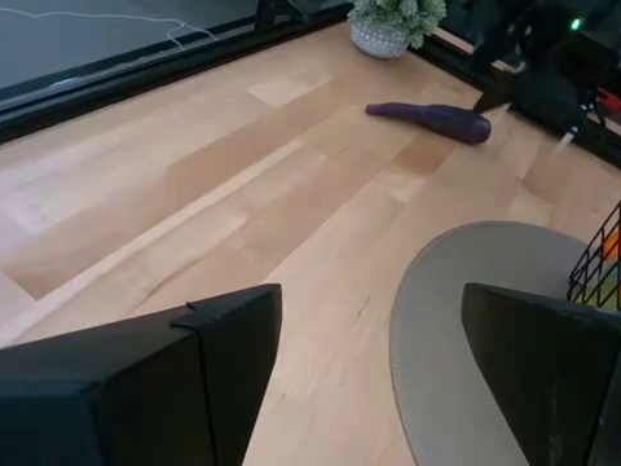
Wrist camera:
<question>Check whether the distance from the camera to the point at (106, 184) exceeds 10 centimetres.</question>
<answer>Yes.</answer>
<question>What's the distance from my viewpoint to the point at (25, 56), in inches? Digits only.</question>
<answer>69.5</answer>
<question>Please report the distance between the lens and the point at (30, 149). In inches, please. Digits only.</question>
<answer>14.1</answer>
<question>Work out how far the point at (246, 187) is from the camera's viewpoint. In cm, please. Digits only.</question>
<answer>39.1</answer>
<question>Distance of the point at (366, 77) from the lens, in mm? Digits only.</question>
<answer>597</answer>
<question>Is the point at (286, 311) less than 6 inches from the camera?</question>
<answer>No.</answer>
